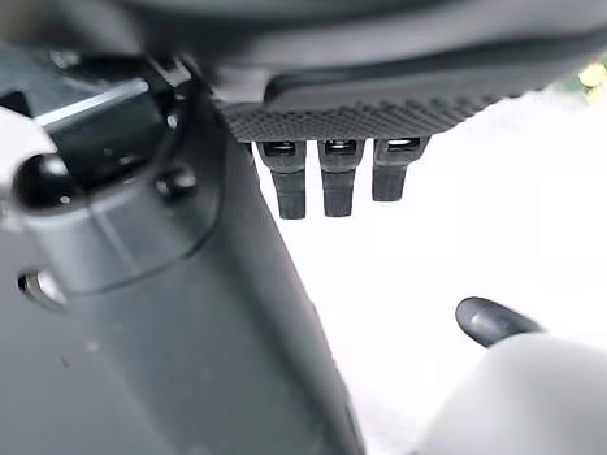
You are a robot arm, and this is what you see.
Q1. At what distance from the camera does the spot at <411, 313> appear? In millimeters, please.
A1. 593

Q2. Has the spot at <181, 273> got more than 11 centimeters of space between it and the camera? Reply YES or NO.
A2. NO

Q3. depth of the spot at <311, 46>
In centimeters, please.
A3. 5.2

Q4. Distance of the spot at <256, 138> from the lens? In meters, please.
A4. 0.095

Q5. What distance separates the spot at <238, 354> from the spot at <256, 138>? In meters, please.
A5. 0.052

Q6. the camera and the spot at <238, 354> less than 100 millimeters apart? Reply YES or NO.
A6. YES

